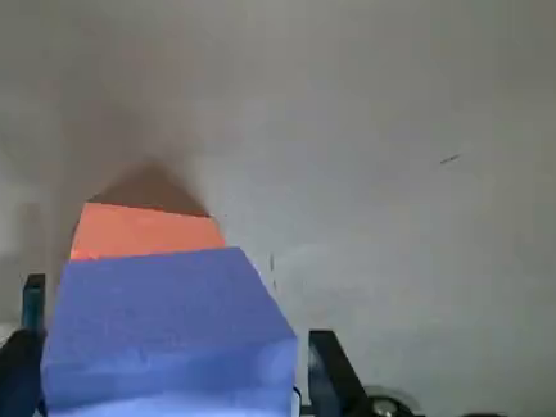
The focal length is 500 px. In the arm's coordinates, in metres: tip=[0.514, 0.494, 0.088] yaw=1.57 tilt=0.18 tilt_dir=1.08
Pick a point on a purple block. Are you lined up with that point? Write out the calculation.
Purple block: at (165, 335)
Where the gripper would land: (178, 337)
Gap right in the picture ≈ -0.006 m
Gap up in the picture ≈ 0.021 m
Picture right, in the arm's axes = (cos(yaw), sin(yaw)) = (cos(1.57), sin(1.57)) = (0.001, 1.000)
Picture up, in the arm's axes = (-sin(yaw), cos(yaw)) = (-1.000, 0.001)
Move = gap right × picture right + gap up × picture up = -0.006 × (0.001, 1.000) + 0.021 × (-1.000, 0.001) = (-0.021, -0.006) m
New position = tip + move = (0.514, 0.494) + (-0.021, -0.006) = (0.493, 0.488) m
Distance to move = √((-0.021)² + (-0.006)²) = 0.022 m
Lined up (within 0.02 m)? 0.022 ≥ 0.02, so no
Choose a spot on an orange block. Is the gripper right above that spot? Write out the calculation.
Orange block: at (144, 231)
Where the gripper would land: (178, 337)
Gap right in the picture ≈ -0.008 m
Gap up in the picture ≈ 0.018 m
Picture right, in the arm's axes = (cos(yaw), sin(yaw)) = (cos(1.57), sin(1.57)) = (0.001, 1.000)
Picture up, in the arm's axes = (-sin(yaw), cos(yaw)) = (-1.000, 0.001)
Move = gap right × picture right + gap up × picture up = -0.008 × (0.001, 1.000) + 0.018 × (-1.000, 0.001) = (-0.018, -0.008) m
New position = tip + move = (0.514, 0.494) + (-0.018, -0.008) = (0.496, 0.486) m
Distance to move = √((-0.018)² + (-0.008)²) = 0.01970 m
Lined up (within 0.02 m)? 0.01970 < 0.02, so yes
